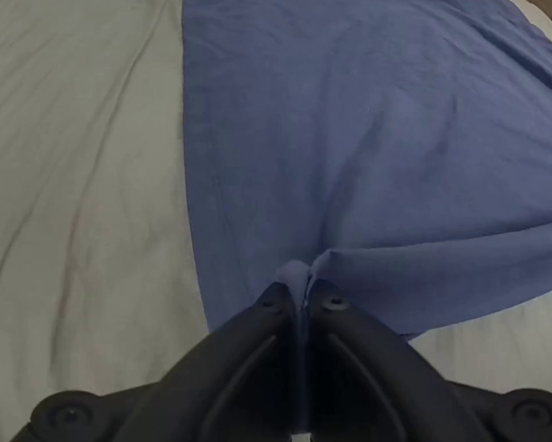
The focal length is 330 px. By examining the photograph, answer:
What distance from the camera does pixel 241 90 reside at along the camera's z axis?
0.228m

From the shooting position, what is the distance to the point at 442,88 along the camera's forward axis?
25.5 centimetres

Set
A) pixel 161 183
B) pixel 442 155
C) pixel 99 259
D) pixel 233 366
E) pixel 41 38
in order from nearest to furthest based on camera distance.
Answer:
pixel 233 366 < pixel 99 259 < pixel 161 183 < pixel 442 155 < pixel 41 38

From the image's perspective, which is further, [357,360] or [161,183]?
[161,183]

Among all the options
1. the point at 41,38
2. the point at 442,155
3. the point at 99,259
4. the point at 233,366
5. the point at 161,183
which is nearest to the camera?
the point at 233,366

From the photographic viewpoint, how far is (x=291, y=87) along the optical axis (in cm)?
23.3

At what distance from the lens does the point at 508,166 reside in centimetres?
22.2

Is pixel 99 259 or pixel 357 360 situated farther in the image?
pixel 99 259

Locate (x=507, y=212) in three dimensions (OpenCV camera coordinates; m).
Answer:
(0.164, 0.002, 0.197)

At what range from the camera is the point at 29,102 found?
0.668ft

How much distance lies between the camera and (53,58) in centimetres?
22.9

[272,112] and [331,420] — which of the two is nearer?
[331,420]

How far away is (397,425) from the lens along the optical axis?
5.5cm

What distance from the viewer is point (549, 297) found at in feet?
0.613

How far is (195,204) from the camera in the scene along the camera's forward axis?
18.6 cm

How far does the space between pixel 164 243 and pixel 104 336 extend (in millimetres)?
60

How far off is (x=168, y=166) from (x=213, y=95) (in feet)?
0.221

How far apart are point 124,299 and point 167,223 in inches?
1.92

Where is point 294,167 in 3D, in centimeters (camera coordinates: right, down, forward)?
(1.2, -3.3, 20.1)

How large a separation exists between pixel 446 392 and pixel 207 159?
0.178m

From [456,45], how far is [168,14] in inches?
12.71

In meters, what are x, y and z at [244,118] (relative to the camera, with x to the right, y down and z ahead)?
(-0.022, -0.070, 0.216)

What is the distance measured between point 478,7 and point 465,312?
0.467m
